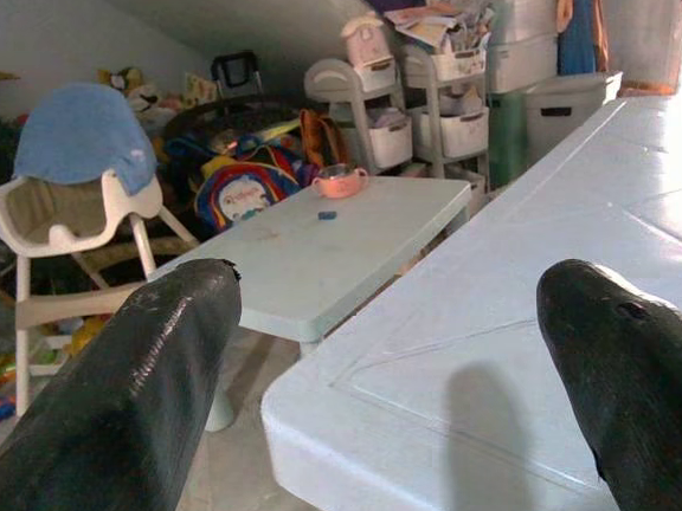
<question>Depth of the point at 207,399 from the viewer?
A. 342 mm
B. 172 mm
C. 86 mm
D. 43 mm</question>
<answer>C</answer>
<question>Of the two, the point at 547,168 and the point at 413,328, which is closest to the camera?
A. the point at 547,168
B. the point at 413,328</question>
<answer>B</answer>
<question>What is the true 3D distance from the point at 629,108 to the point at 547,168?
A. 649 mm
B. 301 mm</question>
<answer>B</answer>
<question>Estimate, in the real 3D scene, the distance from the point at 499,246 to the point at 302,379.
A. 272 mm
B. 171 mm</question>
<answer>B</answer>
